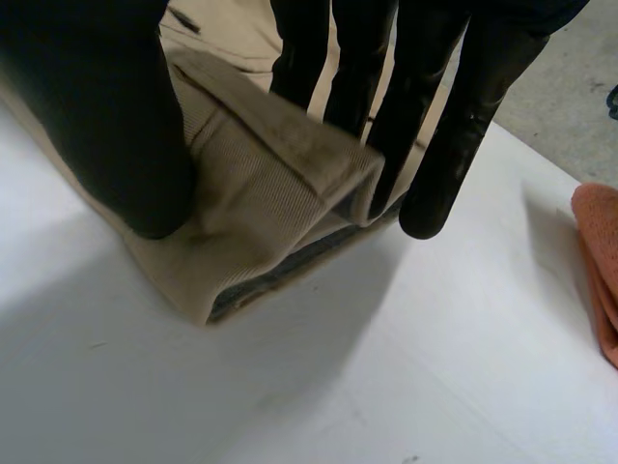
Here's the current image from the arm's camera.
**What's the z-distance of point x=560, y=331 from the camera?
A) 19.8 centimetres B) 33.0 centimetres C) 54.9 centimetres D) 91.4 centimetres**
A)

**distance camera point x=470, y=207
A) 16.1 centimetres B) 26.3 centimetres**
B)

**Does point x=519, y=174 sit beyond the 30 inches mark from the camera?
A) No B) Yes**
A)

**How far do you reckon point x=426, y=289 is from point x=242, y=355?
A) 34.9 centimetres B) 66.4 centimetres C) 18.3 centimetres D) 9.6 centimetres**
D)

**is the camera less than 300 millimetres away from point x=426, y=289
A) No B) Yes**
B)

